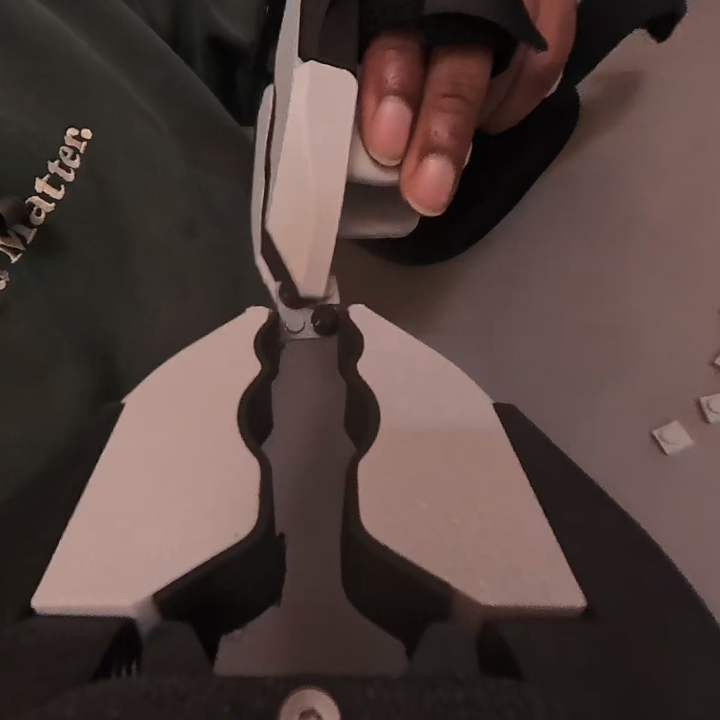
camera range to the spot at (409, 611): 7.1 cm.
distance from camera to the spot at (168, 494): 7.5 cm.
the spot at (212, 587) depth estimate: 6.6 cm.
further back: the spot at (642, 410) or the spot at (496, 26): The spot at (642, 410).
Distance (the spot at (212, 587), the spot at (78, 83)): 26.6 cm.
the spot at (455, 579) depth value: 6.8 cm.
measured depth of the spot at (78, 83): 24.1 cm.
